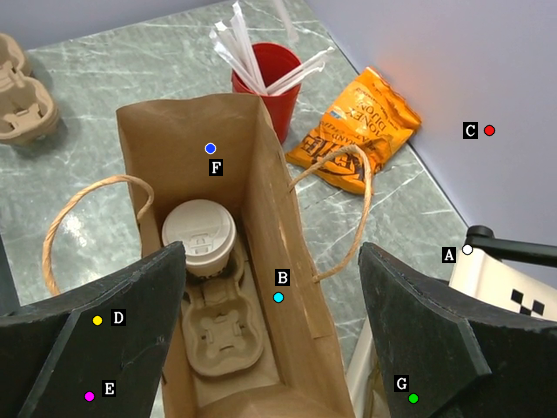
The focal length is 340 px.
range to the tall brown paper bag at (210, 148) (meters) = 0.350
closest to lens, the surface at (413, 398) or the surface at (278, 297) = surface at (413, 398)
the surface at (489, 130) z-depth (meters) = 0.528
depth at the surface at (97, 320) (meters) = 0.078
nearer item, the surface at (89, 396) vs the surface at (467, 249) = surface at (89, 396)
